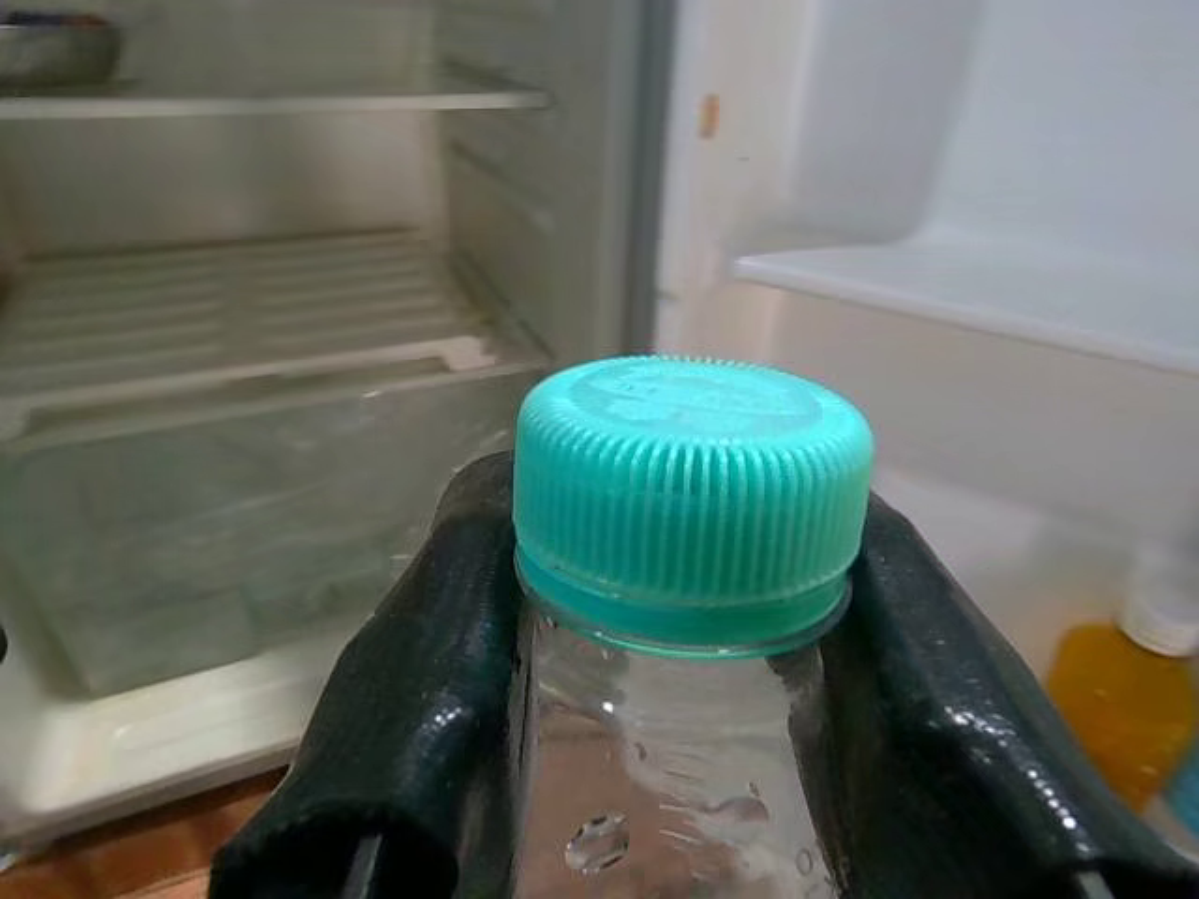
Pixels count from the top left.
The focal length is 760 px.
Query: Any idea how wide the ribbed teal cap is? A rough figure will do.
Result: 3 centimeters
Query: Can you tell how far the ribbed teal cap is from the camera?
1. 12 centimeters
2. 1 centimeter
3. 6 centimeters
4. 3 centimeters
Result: 3. 6 centimeters
